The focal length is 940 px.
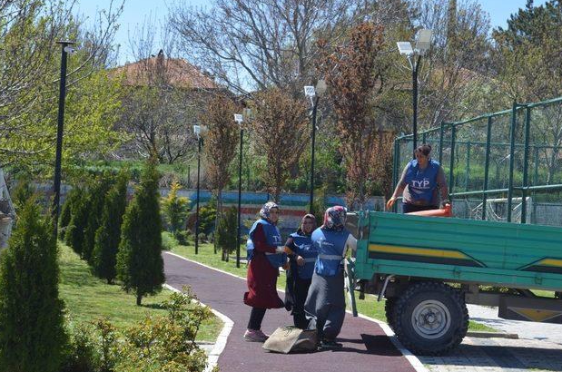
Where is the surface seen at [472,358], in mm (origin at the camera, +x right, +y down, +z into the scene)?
(2338, 2111, 11469)

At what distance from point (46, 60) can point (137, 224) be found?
12.3 ft

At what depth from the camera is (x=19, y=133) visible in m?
20.0

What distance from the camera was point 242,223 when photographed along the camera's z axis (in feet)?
139

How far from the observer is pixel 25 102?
18.1 metres

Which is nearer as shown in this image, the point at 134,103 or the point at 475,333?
the point at 475,333

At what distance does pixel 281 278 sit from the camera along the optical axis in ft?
83.4

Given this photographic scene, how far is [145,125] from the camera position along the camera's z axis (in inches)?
2208

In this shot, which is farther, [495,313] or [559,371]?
[495,313]

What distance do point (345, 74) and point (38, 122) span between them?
7766 millimetres

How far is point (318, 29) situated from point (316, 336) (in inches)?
1355

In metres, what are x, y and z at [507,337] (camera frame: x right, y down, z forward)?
(3.32, 2.21, 13.75)

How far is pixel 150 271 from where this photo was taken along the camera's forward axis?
16.7 metres

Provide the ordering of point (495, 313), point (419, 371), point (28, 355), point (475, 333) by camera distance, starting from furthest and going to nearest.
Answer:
point (495, 313) > point (475, 333) > point (419, 371) > point (28, 355)

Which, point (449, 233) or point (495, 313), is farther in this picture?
point (495, 313)

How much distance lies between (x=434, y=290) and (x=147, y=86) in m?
46.2

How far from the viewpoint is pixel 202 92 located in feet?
157

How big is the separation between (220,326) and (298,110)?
66.1 feet

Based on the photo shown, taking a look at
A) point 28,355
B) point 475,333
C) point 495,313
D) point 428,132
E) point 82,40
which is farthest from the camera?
point 82,40

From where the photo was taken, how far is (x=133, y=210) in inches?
666

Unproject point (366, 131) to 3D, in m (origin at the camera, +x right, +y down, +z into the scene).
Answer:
(3.34, -2.15, 36.83)

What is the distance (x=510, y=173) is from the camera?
16.2 m

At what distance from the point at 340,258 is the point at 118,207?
10.2 m
